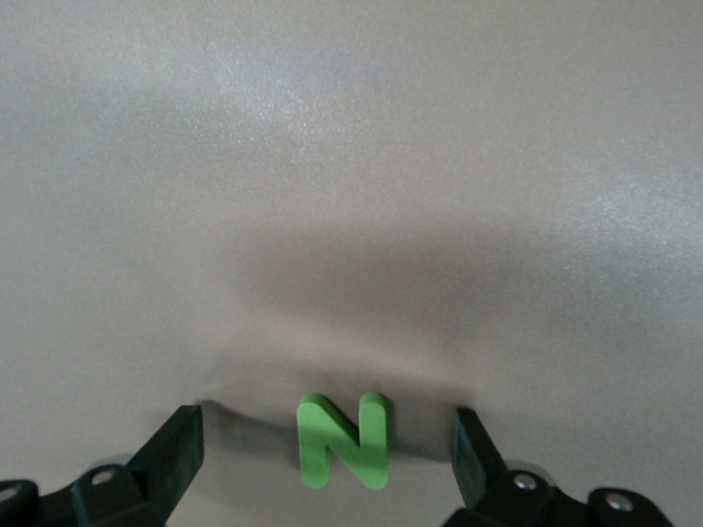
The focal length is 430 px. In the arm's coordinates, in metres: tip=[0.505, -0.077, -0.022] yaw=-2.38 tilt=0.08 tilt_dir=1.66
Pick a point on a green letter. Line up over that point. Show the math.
Green letter: pixel (325, 430)
Where the gripper would land: (328, 429)
Error right in the picture ≈ 0.002 m
Error up in the picture ≈ 0.012 m
Picture right, in the arm's axes = (cos(yaw), sin(yaw)) = (cos(-2.38), sin(-2.38)) = (-0.724, -0.690)
Picture up, in the arm's axes = (-sin(yaw), cos(yaw)) = (0.690, -0.724)
Move = error right × picture right + error up × picture up = 0.002 × (-0.724, -0.690) + 0.012 × (0.690, -0.724) = (0.007, -0.010) m
Target = tip + move = (0.505, -0.077) + (0.007, -0.010) = (0.512, -0.087) m
Distance to move = √(0.007² + (-0.010)²) = 0.012 m
Already lined up (within 0.02 m)? 0.012 < 0.02, so yes
